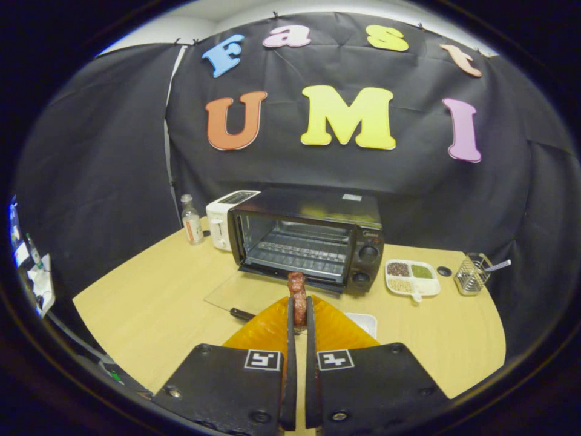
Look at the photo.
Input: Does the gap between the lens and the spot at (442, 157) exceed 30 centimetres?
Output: Yes
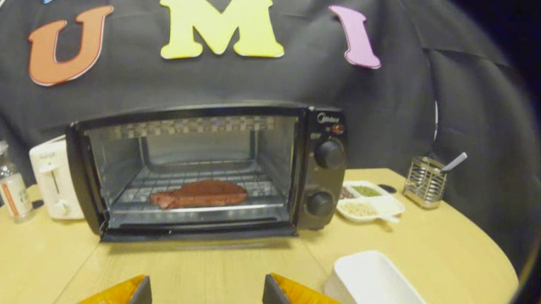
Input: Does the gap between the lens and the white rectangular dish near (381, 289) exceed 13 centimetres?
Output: Yes
